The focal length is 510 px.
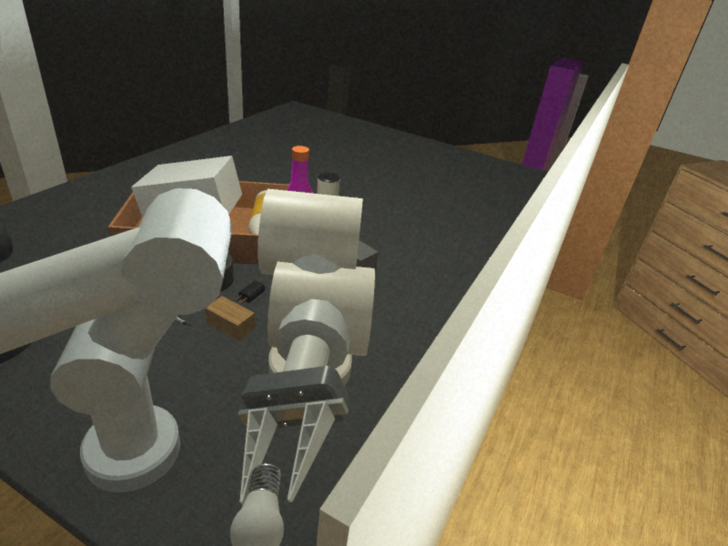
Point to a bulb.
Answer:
[259, 510]

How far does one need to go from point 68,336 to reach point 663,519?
5.687ft

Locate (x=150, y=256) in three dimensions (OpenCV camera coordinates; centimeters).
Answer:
(-20.3, -1.6, 48.7)

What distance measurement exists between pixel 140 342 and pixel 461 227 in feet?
3.197

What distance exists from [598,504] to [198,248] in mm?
1618

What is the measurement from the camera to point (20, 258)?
107.0 cm

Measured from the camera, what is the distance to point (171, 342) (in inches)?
35.99

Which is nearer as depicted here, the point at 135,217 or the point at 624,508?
the point at 135,217

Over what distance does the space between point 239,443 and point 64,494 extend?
0.751ft

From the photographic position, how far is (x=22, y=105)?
1.753 m

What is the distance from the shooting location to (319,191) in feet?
4.072

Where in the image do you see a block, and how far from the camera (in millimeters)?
(230, 318), 922 millimeters

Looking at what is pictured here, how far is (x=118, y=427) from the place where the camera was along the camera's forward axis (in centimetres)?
64.1

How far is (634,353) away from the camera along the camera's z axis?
2228 mm

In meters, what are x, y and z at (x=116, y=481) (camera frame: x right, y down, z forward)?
(-0.320, 0.269, 0.661)

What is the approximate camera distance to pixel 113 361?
0.560m

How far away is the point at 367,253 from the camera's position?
3.520ft

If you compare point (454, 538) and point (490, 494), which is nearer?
point (454, 538)

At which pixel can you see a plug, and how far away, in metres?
(251, 292), 1.021 metres

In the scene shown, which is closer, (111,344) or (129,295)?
(129,295)
